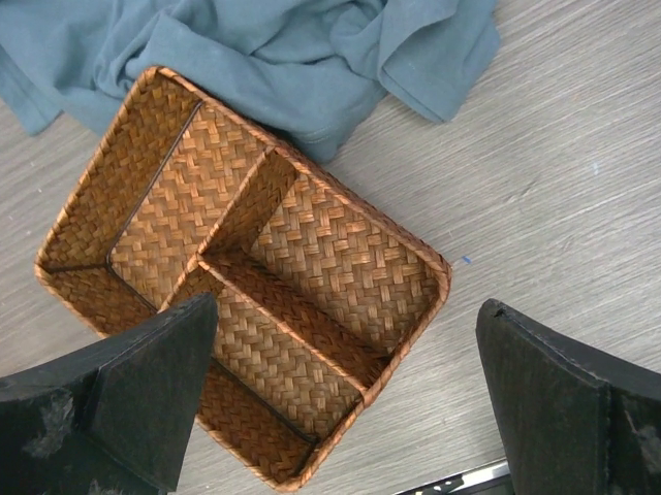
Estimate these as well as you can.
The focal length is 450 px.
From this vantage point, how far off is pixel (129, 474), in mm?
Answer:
94 millimetres
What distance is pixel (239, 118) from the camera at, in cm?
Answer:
30.1 centimetres
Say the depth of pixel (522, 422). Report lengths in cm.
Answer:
10.7 centimetres
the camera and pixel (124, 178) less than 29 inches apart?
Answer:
yep
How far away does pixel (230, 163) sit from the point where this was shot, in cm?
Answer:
38.8 centimetres
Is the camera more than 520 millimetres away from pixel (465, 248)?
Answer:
nope
